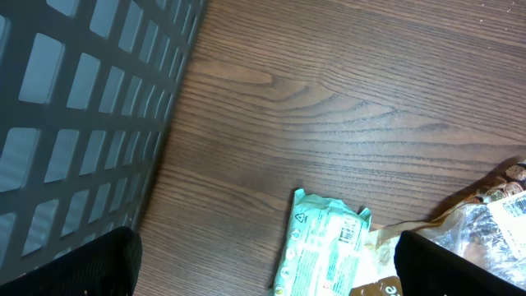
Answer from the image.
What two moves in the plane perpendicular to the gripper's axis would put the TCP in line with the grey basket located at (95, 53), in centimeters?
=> 8.2 centimeters left, 5.7 centimeters up
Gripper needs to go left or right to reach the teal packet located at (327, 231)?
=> right
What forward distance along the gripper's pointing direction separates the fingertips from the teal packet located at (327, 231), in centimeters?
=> roughly 12.5 centimeters
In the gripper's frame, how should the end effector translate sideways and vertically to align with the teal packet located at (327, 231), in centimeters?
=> 6.2 centimeters right, 11.3 centimeters down
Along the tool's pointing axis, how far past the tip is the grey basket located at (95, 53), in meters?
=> roughly 0.066 meters
